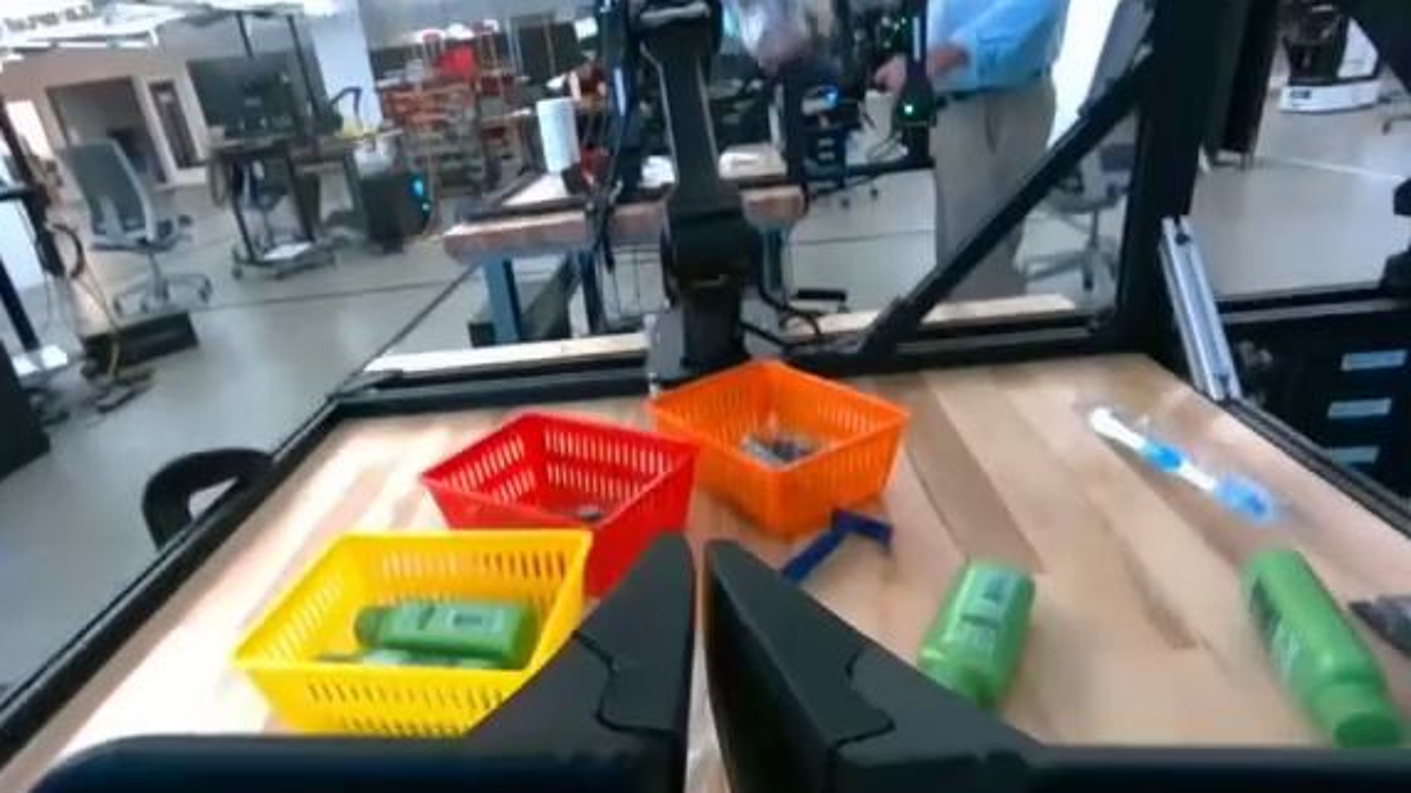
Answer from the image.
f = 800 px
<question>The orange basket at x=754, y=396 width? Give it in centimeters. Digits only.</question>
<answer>17.2</answer>
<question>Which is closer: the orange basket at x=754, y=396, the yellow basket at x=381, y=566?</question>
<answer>yellow basket</answer>
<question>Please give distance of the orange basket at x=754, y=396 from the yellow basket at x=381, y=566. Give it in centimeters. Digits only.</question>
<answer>30.5</answer>
